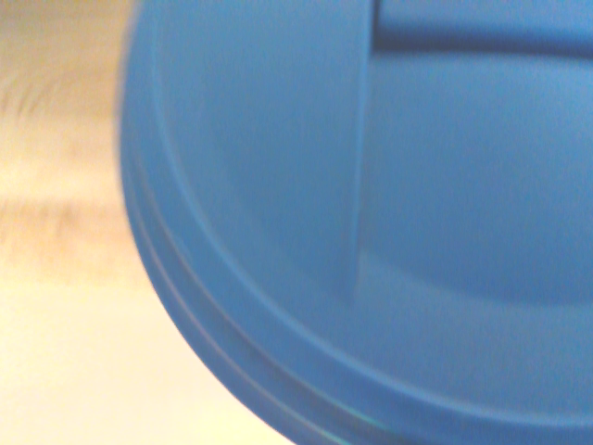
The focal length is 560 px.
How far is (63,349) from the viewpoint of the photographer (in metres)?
0.27

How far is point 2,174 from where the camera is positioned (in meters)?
0.29

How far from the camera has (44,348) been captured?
0.27 m

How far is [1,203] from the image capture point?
0.28 meters

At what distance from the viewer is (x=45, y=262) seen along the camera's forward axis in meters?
0.28
